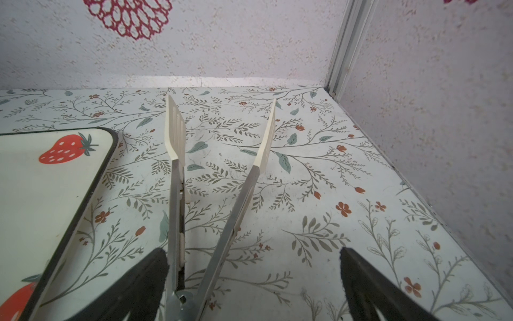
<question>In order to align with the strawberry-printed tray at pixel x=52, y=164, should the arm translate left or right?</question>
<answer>left</answer>
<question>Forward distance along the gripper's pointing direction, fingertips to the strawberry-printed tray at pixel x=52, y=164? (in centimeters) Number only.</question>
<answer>14.2</answer>
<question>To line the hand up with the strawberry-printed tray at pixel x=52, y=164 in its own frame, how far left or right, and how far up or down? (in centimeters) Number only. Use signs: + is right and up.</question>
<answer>[-25.7, -2.5]</answer>
